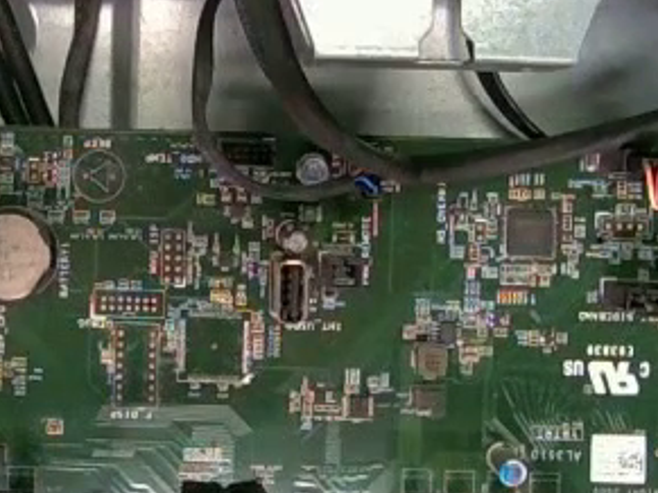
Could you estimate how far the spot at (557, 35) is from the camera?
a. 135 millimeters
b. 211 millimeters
a
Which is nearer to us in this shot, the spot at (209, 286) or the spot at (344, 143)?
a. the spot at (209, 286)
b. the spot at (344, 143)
b
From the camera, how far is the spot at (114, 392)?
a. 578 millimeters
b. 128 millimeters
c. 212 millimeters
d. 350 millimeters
c
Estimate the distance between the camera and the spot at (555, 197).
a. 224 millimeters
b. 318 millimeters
a
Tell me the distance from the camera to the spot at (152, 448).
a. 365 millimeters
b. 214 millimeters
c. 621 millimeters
b
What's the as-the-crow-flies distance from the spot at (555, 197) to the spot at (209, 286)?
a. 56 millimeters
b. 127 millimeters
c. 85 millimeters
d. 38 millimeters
c
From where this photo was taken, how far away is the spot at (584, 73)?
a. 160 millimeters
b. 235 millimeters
b
